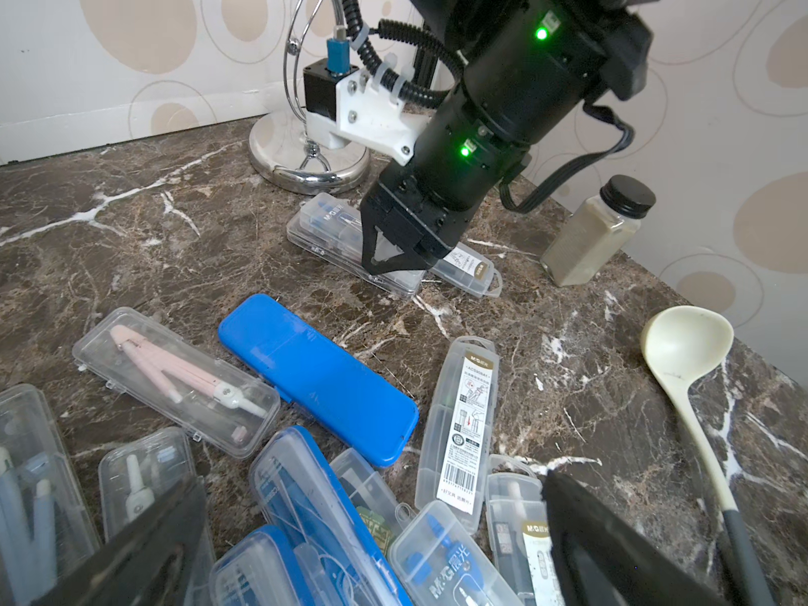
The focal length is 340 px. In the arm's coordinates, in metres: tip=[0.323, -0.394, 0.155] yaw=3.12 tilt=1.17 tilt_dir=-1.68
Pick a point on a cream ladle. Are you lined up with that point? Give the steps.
Cream ladle: at (688, 335)
Going straight down, the gripper lands at: (333, 540)
Offset right in the image ≈ 0.319 m
Offset up in the image ≈ 0.154 m
Image right, in the arm's axes = (cos(yaw), sin(yaw)) = (cos(3.12), sin(3.12)) = (-1.000, 0.022)
Image up, in the arm's axes = (-sin(yaw), cos(yaw)) = (-0.022, -1.000)
Move = offset right * image right + offset up * image up = 0.319 * (-1.000, 0.022) + 0.154 * (-0.022, -1.000) = (-0.322, -0.147) m
Target = tip + move = (0.323, -0.394) + (-0.322, -0.147) = (0.001, -0.541) m
Distance to move = sqrt((-0.322)^2 + (-0.147)^2) = 0.354 m
Lined up (within 0.02 m)? 0.354 >= 0.02, so no
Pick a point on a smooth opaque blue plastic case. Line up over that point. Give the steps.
Smooth opaque blue plastic case: at (318, 377)
Going straight down, the gripper lands at: (333, 540)
Offset right in the image ≈ -0.015 m
Offset up in the image ≈ 0.094 m
Image right, in the arm's axes = (cos(yaw), sin(yaw)) = (cos(3.12), sin(3.12)) = (-1.000, 0.022)
Image up, in the arm's axes = (-sin(yaw), cos(yaw)) = (-0.022, -1.000)
Move = offset right * image right + offset up * image up = -0.015 * (-1.000, 0.022) + 0.094 * (-0.022, -1.000) = (0.013, -0.094) m
Target = tip + move = (0.323, -0.394) + (0.013, -0.094) = (0.336, -0.488) m
Distance to move = sqrt(0.013^2 + (-0.094)^2) = 0.095 m
Already lined up (within 0.02 m)? 0.095 >= 0.02, so no
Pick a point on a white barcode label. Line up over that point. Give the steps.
White barcode label: at (466, 432)
Going straight down, the gripper lands at: (333, 540)
Offset right in the image ≈ 0.092 m
Offset up in the image ≈ 0.063 m
Image right, in the arm's axes = (cos(yaw), sin(yaw)) = (cos(3.12), sin(3.12)) = (-1.000, 0.022)
Image up, in the arm's axes = (-sin(yaw), cos(yaw)) = (-0.022, -1.000)
Move = offset right * image right + offset up * image up = 0.092 * (-1.000, 0.022) + 0.063 * (-0.022, -1.000) = (-0.093, -0.061) m
Target = tip + move = (0.323, -0.394) + (-0.093, -0.061) = (0.230, -0.455) m
Distance to move = sqrt((-0.093)^2 + (-0.061)^2) = 0.111 m
Already lined up (within 0.02 m)? 0.111 >= 0.02, so no
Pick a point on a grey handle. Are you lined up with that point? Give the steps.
Grey handle: at (746, 575)
Going straight down, the gripper lands at: (333, 540)
Offset right in the image ≈ 0.281 m
Offset up in the image ≈ -0.011 m
Image right, in the arm's axes = (cos(yaw), sin(yaw)) = (cos(3.12), sin(3.12)) = (-1.000, 0.022)
Image up, in the arm's axes = (-sin(yaw), cos(yaw)) = (-0.022, -1.000)
Move = offset right * image right + offset up * image up = 0.281 * (-1.000, 0.022) + (-0.011) * (-0.022, -1.000) = (-0.281, 0.017) m
Target = tip + move = (0.323, -0.394) + (-0.281, 0.017) = (0.042, -0.377) m
Distance to move = sqrt((-0.281)^2 + 0.017^2) = 0.282 m
Lined up (within 0.02 m)? 0.282 >= 0.02, so no
